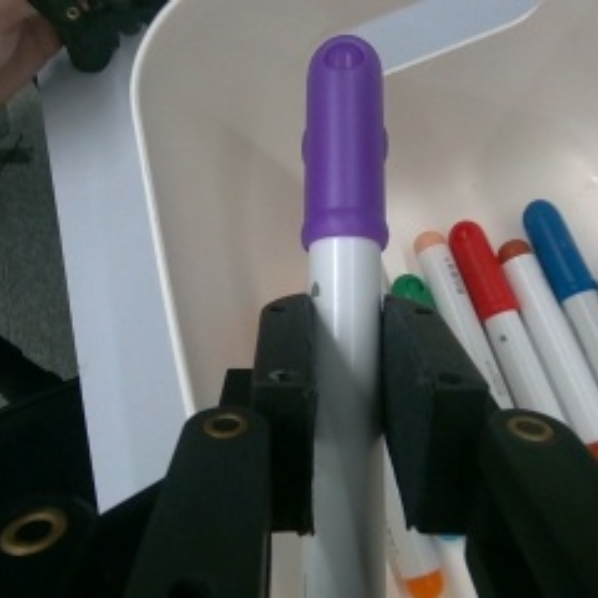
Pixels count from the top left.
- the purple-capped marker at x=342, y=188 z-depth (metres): 0.11
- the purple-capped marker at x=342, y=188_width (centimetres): 2
